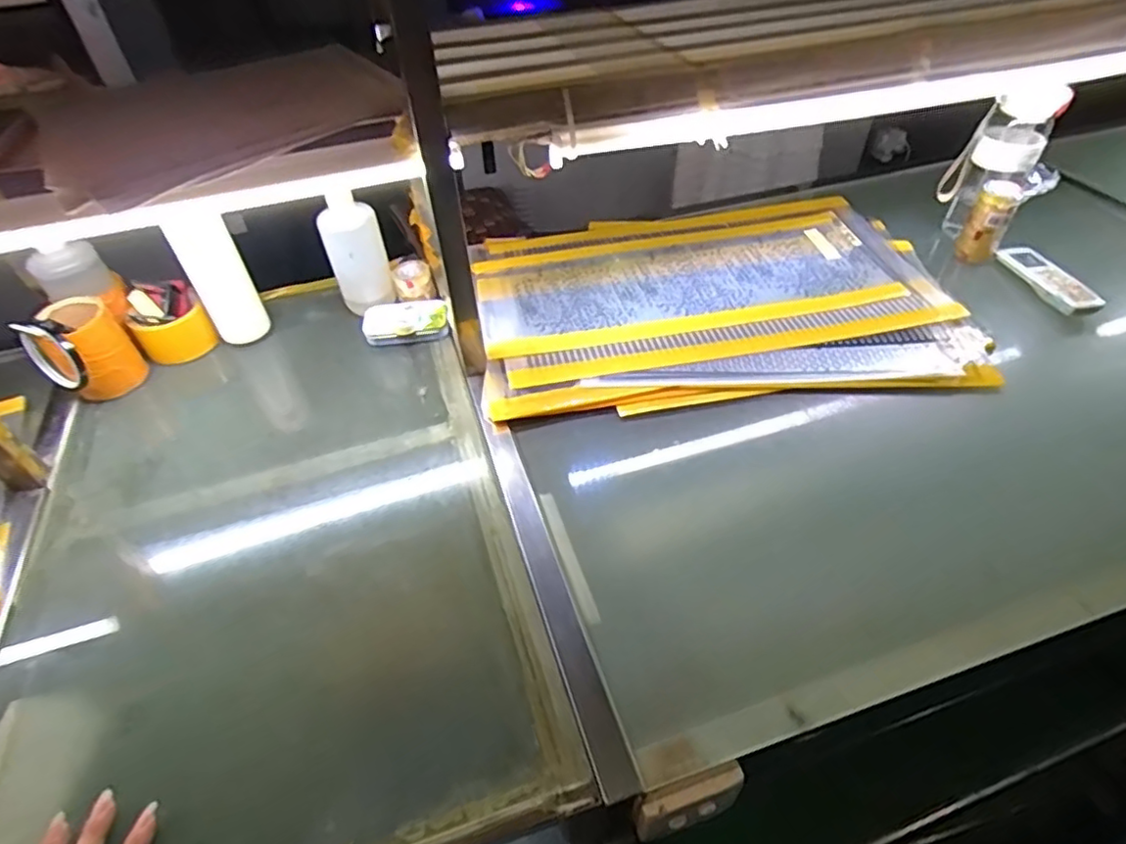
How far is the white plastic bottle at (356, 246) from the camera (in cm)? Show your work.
Endpoints: (336, 191), (375, 305)
Real span ≈ 16.0 cm
Apparent span = √((375 - 336)² + (305 - 191)²) = 120 px
Focal length ≈ 620 px
Depth = focal length × real span / apparent span = 620 × 16.0 / 120 = 82.7 cm
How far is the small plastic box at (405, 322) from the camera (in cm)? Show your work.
Endpoints: (361, 326), (448, 319)
Real span ≈ 11.8 cm
Apparent span = √((448 - 361)² + (326 - 319)²) = 87 px
Depth = focal length × real span / apparent span = 620 × 11.8 / 87 = 84.1 cm
